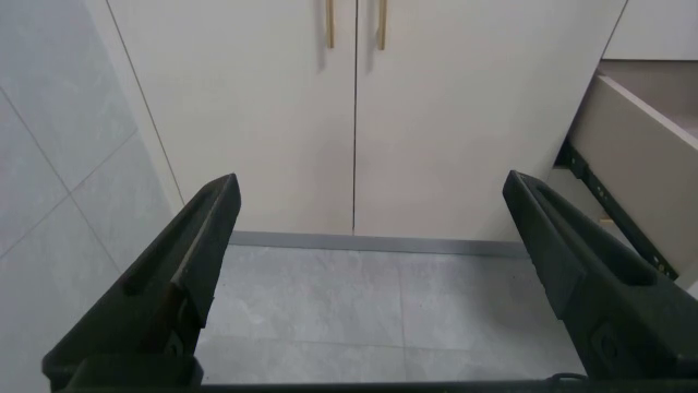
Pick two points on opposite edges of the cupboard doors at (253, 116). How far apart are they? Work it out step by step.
Physical size ≈ 40.2 cm
Edge pixels: (153, 116), (353, 116)
Size in pixels = 353 − 153 = 200 px
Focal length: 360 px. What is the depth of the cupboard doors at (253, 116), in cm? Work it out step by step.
Distance = focal length × physical size ÷ size in pixels = 360 × 40.2 ÷ 200 = 72.4 cm
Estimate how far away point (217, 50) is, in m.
0.624
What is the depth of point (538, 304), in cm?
89.8
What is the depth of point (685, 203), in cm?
46.1
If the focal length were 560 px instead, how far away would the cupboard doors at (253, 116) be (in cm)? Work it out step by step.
Distance = focal length × physical size ÷ size in pixels = 560 × 40.2 ÷ 200 = 112.6 cm
